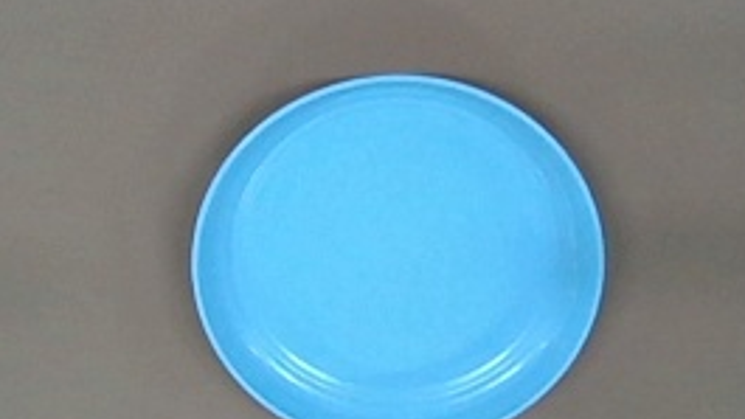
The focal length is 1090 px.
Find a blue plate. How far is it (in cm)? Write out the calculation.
Position in the image: (400, 240)
Edge pixels: (192, 262), (603, 262)
Size in pixels = 603 - 192 = 411 px
Real size ≈ 19.9 cm
Depth = focal length * real size / size in pixels = 1090 * 19.9 / 411 = 52.8 cm
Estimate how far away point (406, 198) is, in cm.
52.7
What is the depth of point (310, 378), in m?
0.559
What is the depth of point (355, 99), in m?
0.509
